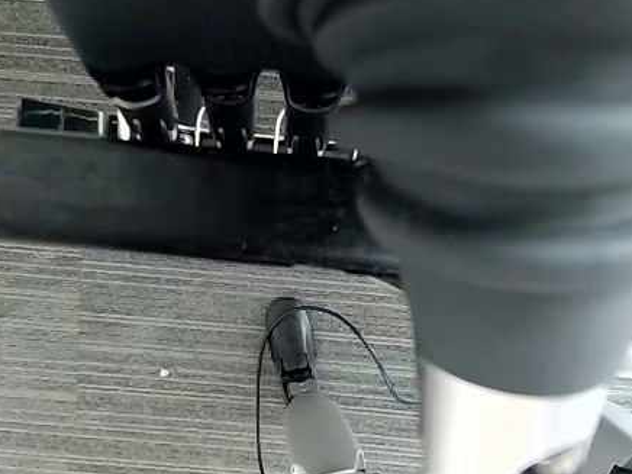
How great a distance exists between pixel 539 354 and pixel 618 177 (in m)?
0.026

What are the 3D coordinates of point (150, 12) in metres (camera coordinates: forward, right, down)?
(0.079, -0.028, -0.037)

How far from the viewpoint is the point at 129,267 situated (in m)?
0.653

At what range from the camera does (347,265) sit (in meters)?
0.091

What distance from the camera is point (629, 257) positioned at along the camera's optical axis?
5.6 cm

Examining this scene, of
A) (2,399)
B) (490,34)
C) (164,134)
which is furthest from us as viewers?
(2,399)

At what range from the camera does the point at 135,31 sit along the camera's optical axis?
0.278 feet

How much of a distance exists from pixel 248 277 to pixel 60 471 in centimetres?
42.2

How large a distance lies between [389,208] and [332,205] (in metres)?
0.029

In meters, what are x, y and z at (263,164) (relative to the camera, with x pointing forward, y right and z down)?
(0.087, -0.010, -0.014)

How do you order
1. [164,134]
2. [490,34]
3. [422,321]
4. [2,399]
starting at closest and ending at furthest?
[490,34] < [422,321] < [164,134] < [2,399]

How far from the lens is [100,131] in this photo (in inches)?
4.72

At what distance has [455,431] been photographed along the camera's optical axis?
0.274 feet

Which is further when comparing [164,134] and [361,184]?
[164,134]

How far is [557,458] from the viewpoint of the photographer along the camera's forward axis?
84 mm

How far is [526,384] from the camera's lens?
0.067 meters

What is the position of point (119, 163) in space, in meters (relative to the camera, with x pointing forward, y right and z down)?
(0.083, -0.036, -0.013)

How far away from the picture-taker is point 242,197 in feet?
0.285

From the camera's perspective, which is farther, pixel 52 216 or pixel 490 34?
pixel 52 216

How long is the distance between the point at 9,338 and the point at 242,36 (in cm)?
74.0

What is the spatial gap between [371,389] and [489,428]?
0.620 meters

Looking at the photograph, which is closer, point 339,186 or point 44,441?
point 339,186

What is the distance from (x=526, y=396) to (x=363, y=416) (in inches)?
25.47
